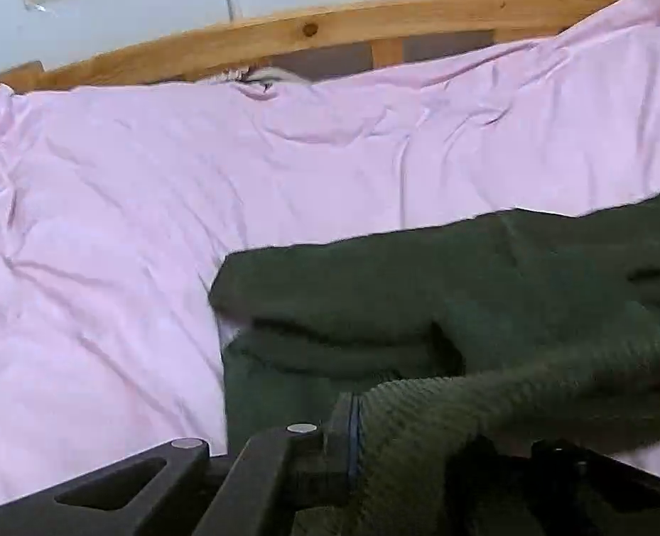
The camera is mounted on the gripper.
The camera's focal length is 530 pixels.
| deeper of the point at (165,11) and the point at (90,132) | The point at (165,11). |
| the point at (471,91) ↔ the point at (117,233) distance | 0.50 metres. |
| depth order the point at (185,149) vs the point at (471,91) - farther | The point at (471,91). |
| the point at (117,233) depth (from camera) | 0.50 metres. |
| camera-to-point at (340,52) distance | 0.74 metres. |
| point-to-point distance the point at (412,209)–the point at (90,132) | 0.38 metres. |
| the point at (412,209) range from camera | 0.57 metres. |
